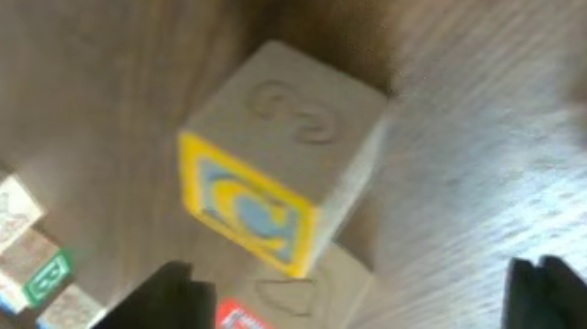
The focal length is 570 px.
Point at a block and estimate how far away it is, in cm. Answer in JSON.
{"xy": [282, 137], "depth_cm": 10.6}
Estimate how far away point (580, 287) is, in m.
0.078
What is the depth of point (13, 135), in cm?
25.2
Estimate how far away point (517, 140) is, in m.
0.105
